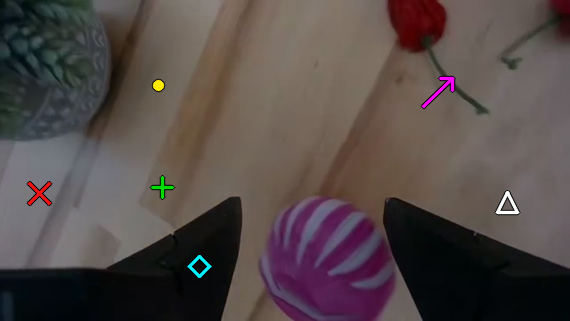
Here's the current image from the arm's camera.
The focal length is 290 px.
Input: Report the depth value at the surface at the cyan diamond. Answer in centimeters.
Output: 6.8
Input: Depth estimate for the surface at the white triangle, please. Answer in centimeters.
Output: 12.2
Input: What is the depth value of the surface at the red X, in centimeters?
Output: 18.7
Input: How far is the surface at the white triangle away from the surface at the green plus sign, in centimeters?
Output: 17.1
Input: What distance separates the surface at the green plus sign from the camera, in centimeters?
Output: 16.4
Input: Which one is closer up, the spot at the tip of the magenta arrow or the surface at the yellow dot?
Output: spot at the tip of the magenta arrow
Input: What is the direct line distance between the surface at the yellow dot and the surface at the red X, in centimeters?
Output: 11.3
